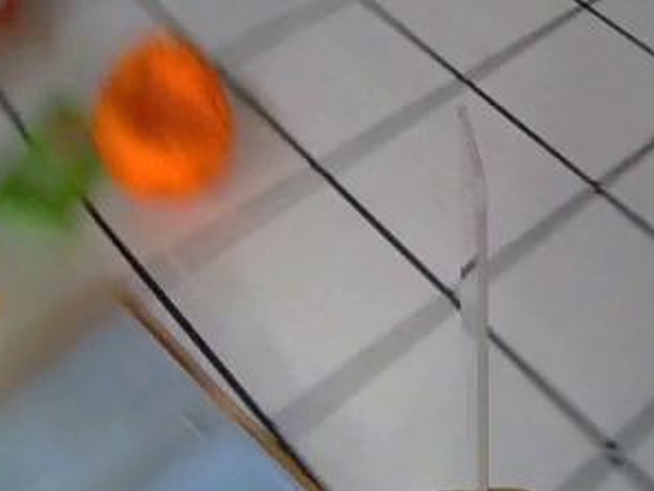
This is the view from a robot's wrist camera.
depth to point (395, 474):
35.6 cm
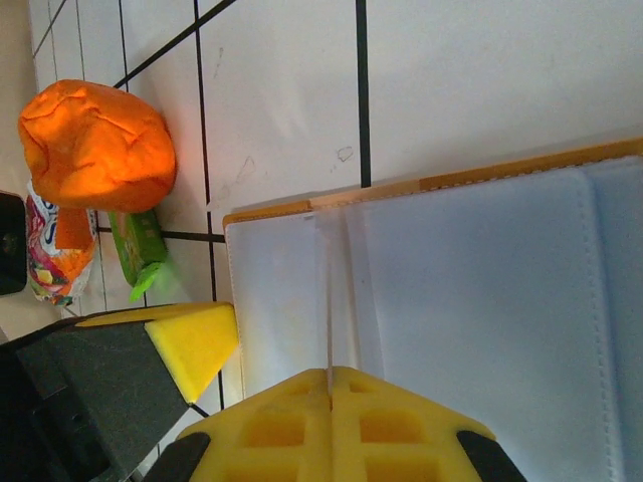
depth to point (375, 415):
7.1 cm
